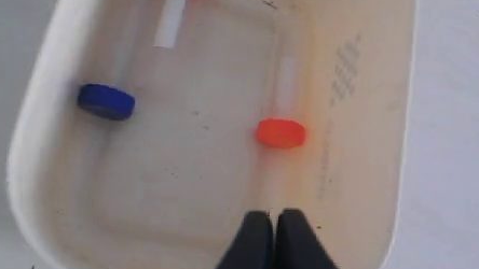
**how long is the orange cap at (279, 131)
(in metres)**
0.037 metres.

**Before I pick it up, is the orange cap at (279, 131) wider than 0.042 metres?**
No.

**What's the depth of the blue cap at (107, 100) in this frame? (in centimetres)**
33.9 centimetres.

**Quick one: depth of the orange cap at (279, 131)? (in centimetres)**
37.6 centimetres.

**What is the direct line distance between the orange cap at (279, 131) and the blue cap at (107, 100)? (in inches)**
4.6 inches.

